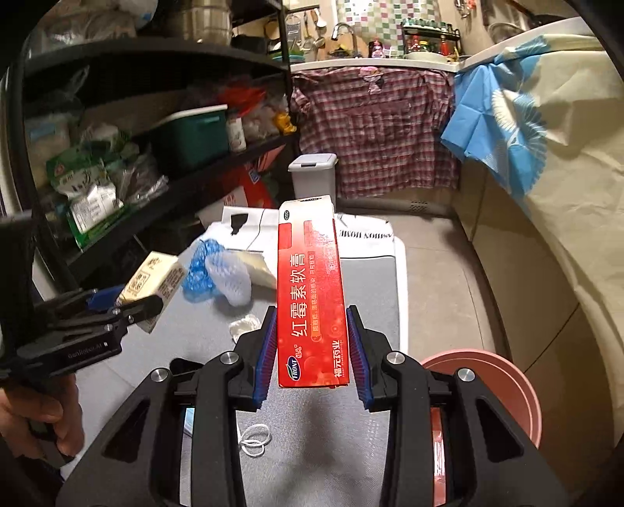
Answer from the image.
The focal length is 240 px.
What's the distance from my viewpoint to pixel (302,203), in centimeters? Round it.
about 15 cm

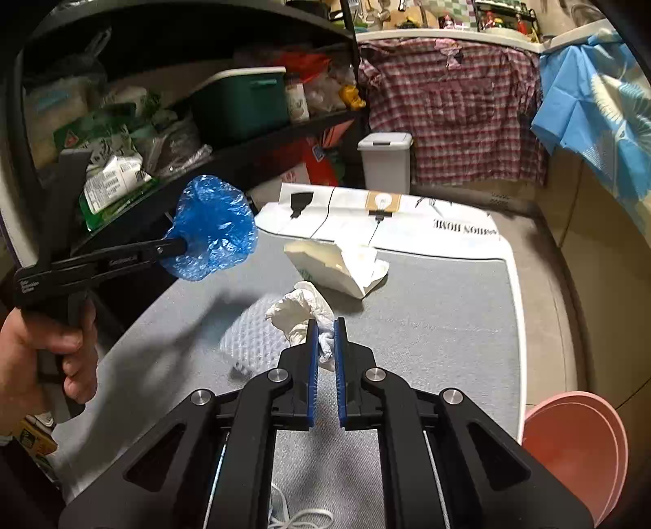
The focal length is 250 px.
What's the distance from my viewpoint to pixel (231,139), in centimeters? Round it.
about 46 cm

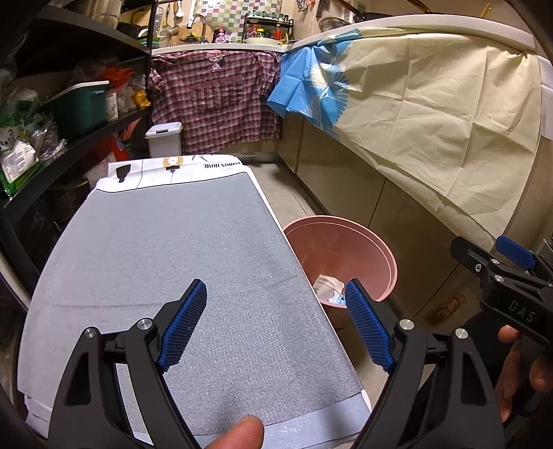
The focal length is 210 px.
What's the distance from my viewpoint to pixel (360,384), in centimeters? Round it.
about 16 cm

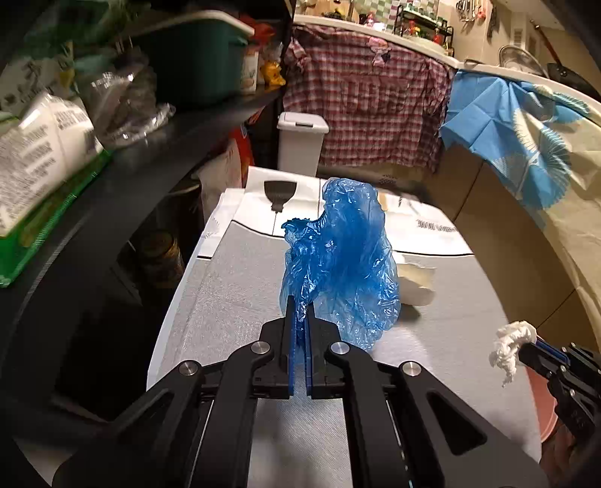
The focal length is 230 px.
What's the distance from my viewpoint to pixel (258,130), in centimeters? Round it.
about 93 cm

